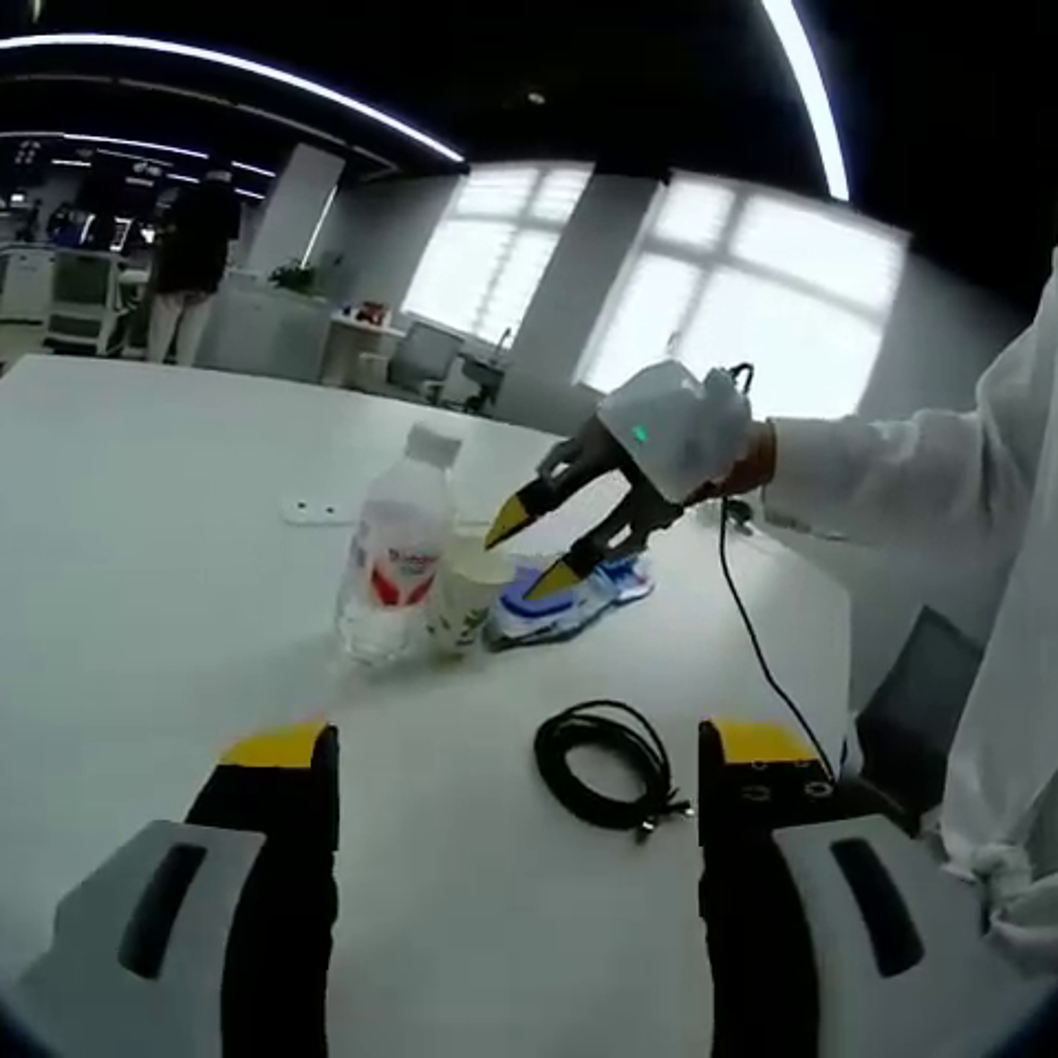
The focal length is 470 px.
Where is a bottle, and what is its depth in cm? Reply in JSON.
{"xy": [404, 523], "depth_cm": 27.0}
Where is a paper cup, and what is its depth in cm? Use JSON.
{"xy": [472, 574], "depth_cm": 36.1}
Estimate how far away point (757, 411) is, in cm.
225.5
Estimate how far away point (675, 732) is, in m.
0.381
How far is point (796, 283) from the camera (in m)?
2.039
